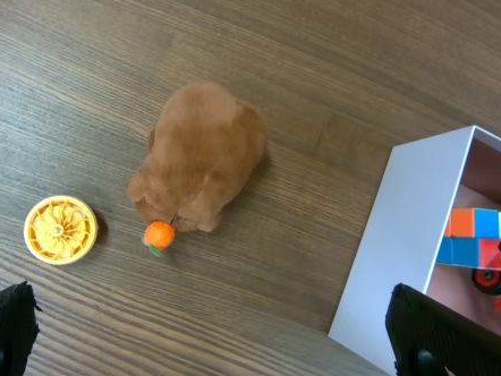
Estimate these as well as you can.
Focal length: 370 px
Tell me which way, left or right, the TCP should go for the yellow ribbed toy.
left
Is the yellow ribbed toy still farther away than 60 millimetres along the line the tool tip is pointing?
yes
